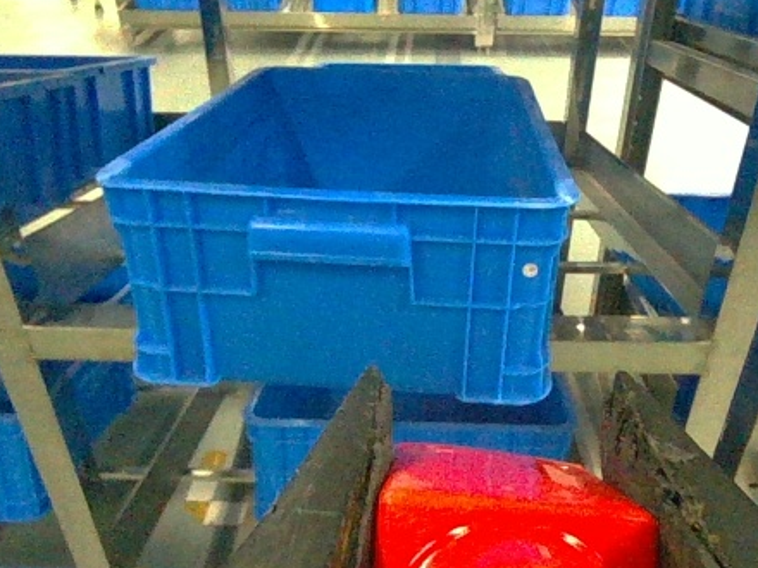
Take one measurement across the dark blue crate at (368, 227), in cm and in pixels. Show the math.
Real size ≈ 30.9 cm
Opposite edges: (110, 210), (564, 240)
Apparent size = √((564 − 110)² + (240 − 210)²) = 455 px
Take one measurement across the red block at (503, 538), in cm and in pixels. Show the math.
Real size ≈ 3.1 cm
Opposite edges: (376, 538), (657, 538)
Apparent size = 657 − 376 = 281 px
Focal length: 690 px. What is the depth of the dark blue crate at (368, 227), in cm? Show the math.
Depth = focal length × real size ÷ apparent size = 690 × 30.9 ÷ 455 = 46.9 cm
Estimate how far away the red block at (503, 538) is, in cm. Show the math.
Depth = focal length × real size ÷ apparent size = 690 × 3.1 ÷ 281 = 7.6 cm
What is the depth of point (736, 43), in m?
0.96
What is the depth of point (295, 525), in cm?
6.7
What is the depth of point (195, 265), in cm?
47.5
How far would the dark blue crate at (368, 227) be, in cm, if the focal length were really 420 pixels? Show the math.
Depth = focal length × real size ÷ apparent size = 420 × 30.9 ÷ 455 = 28.5 cm
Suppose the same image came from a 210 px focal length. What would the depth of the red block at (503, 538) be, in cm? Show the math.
Depth = focal length × real size ÷ apparent size = 210 × 3.1 ÷ 281 = 2.3 cm
